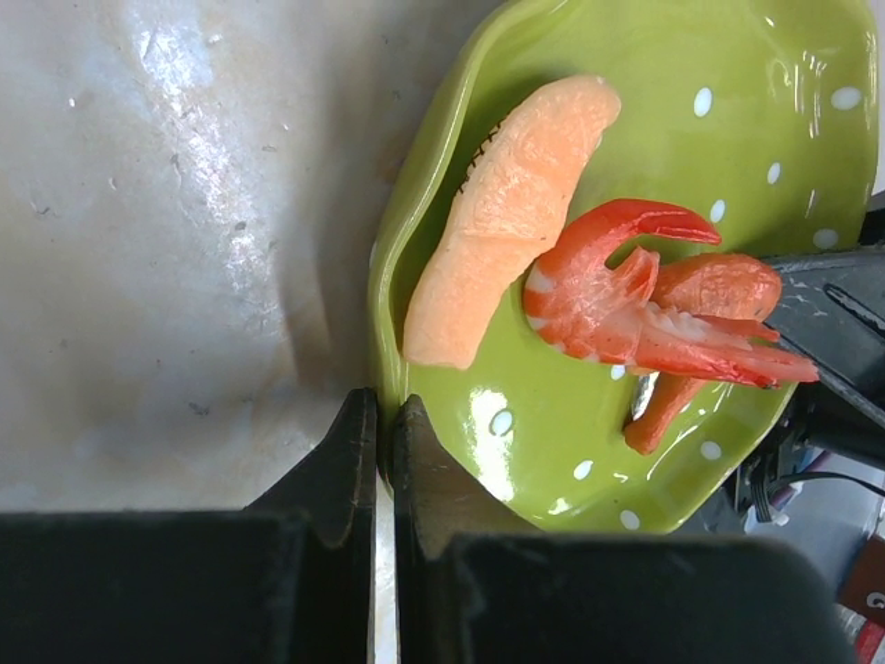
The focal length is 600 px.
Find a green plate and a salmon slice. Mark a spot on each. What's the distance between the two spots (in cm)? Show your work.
Green plate: pixel (762, 158), depth ≈ 19.5 cm
Salmon slice: pixel (509, 208), depth ≈ 13.2 cm
Offset in the image plane ≈ 10.1 cm
Depth offset = 19.5 − 13.2 = 6.3 cm
Total distance = √(offset in the image plane² + depth offset²) = √(10.1² + 6.3²) = 11.9 cm
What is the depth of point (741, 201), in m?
0.198
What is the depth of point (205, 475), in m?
0.135
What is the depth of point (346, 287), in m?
0.145
